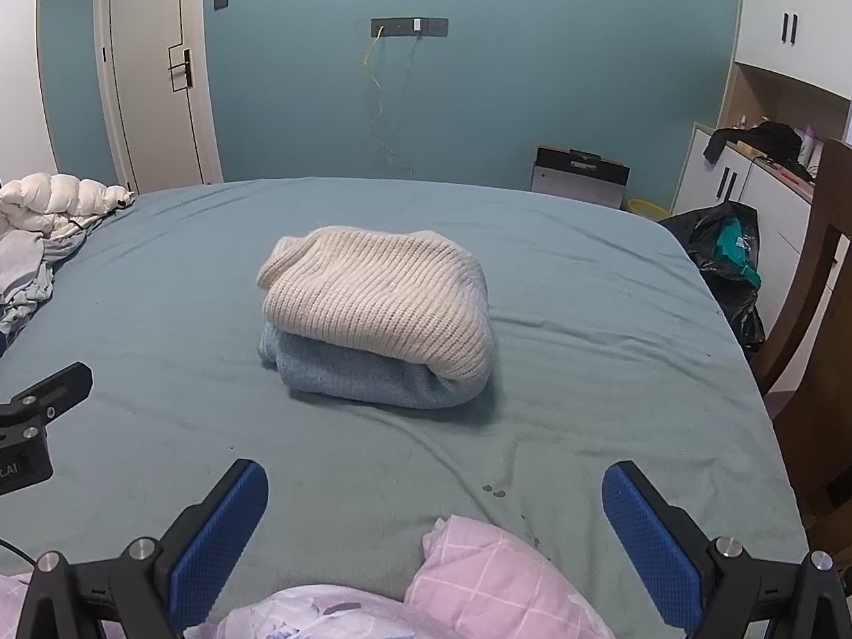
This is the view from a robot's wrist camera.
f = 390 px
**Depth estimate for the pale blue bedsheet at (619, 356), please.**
55.0 cm

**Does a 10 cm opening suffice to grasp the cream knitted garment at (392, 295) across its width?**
no

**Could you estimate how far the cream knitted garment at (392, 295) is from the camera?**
40.5 cm

